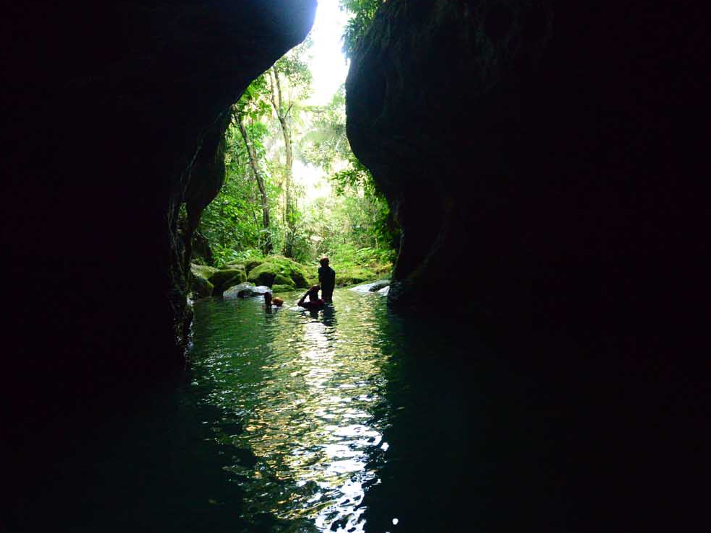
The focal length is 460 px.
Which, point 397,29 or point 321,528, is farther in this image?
point 397,29

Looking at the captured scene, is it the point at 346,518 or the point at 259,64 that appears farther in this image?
the point at 259,64

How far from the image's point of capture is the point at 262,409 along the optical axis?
493 centimetres

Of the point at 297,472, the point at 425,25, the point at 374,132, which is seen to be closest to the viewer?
the point at 297,472

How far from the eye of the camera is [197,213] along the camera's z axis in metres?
13.4

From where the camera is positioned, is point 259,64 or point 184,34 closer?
point 184,34

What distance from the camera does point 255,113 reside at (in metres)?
12.6

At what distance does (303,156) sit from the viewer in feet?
106

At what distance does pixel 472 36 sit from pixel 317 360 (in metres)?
6.08

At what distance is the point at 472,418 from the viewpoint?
4365 mm

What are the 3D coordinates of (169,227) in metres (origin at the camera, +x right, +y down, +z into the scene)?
(-2.62, -0.57, 6.82)

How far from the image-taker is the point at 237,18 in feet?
16.5

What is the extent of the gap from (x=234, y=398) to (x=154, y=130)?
331 cm

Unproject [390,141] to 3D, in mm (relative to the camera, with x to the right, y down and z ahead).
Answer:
(894, -3094, 11199)

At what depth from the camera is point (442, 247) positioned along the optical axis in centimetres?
1099

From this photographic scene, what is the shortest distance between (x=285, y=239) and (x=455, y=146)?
18.8 meters

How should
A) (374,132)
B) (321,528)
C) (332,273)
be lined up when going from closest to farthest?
1. (321,528)
2. (374,132)
3. (332,273)

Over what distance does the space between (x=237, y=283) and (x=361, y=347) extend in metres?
12.7

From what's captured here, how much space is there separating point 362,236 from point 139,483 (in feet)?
89.4

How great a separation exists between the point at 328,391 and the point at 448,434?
5.72 ft

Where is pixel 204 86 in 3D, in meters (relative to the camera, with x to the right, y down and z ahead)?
(-1.83, -2.20, 5.67)

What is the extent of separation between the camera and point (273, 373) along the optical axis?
6272 mm

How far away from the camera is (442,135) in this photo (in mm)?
9633
